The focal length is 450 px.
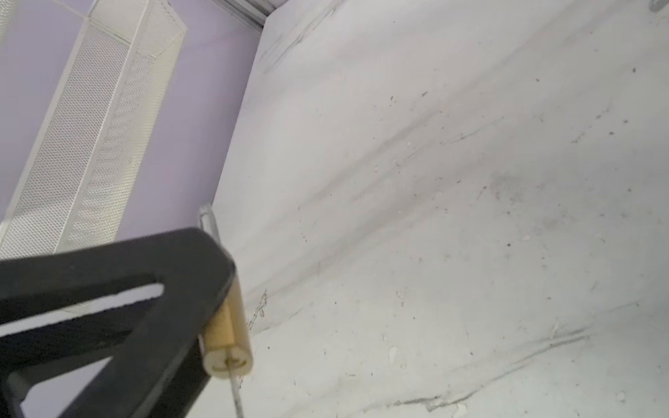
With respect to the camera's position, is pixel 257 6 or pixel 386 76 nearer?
pixel 386 76

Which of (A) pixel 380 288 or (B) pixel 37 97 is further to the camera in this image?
(B) pixel 37 97

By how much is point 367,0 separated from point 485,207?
0.281 m

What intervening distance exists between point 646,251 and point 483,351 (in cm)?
8.8

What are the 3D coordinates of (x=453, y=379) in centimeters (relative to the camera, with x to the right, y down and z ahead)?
(6.5, 9.2, 27.9)

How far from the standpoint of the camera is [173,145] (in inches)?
24.13

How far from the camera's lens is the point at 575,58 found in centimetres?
29.8

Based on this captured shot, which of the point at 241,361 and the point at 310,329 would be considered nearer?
the point at 241,361

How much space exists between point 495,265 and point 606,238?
5.5cm

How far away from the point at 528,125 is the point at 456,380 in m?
0.150

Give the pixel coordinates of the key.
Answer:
(236, 403)

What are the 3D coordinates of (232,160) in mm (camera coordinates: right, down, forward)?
(-143, -63, 605)

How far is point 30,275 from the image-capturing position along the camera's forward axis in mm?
85

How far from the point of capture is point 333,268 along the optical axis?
1.260 feet

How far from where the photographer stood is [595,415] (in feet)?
0.750

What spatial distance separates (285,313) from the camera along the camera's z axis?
40.8cm

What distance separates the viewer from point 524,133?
0.304 metres

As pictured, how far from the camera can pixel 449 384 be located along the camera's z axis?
11.00 inches
